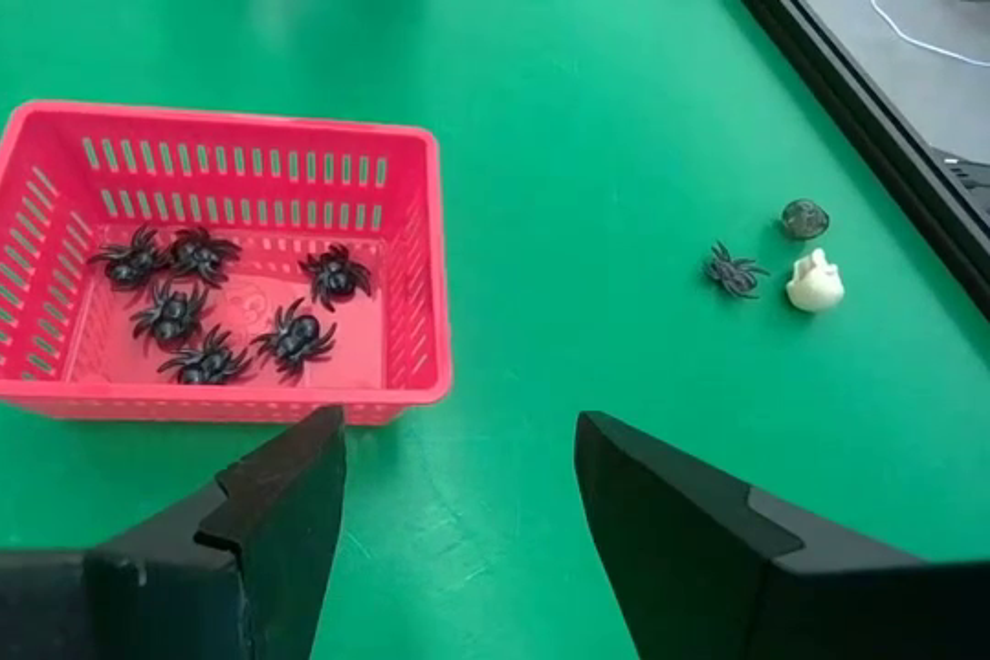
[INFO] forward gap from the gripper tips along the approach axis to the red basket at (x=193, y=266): 144 mm
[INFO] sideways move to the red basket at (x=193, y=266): 102 mm left
